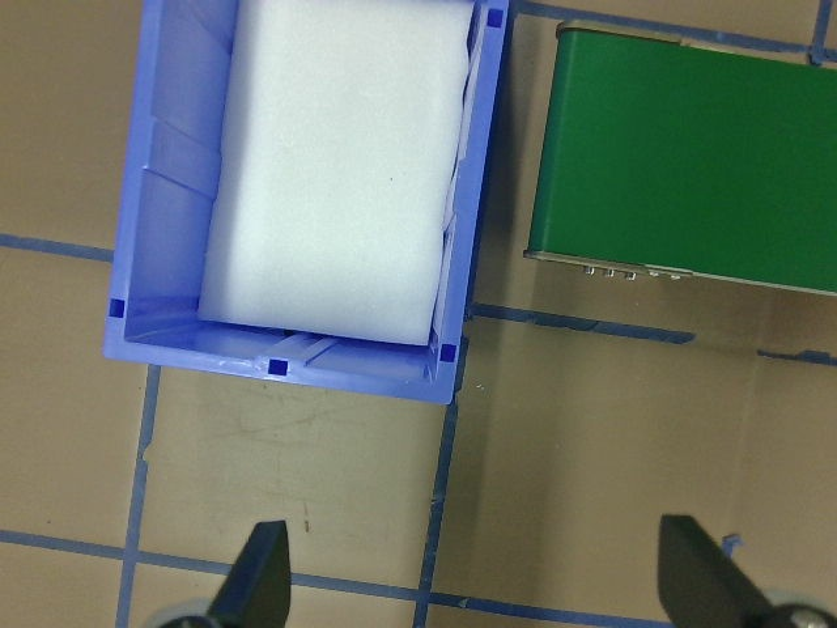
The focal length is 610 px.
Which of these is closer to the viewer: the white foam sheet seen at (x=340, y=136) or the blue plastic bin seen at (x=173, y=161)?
blue plastic bin
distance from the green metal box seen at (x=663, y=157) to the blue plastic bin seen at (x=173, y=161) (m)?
0.317
